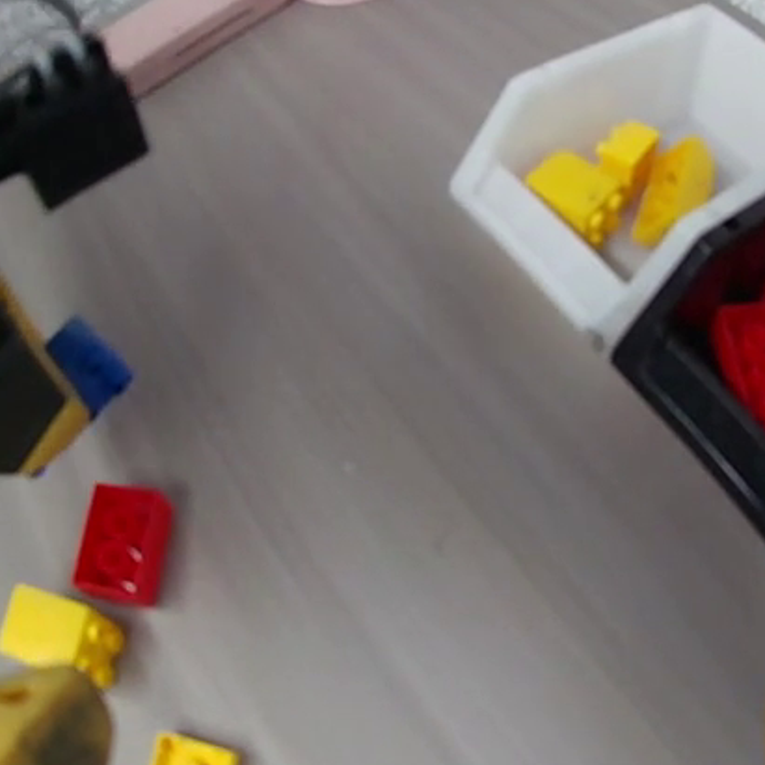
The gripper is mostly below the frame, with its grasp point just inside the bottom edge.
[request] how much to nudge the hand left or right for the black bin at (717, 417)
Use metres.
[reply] Right by 0.105 metres.
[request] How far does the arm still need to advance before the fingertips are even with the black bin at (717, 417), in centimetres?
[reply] 19.0 centimetres.
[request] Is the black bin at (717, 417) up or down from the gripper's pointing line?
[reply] Down.
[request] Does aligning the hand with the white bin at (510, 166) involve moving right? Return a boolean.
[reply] True
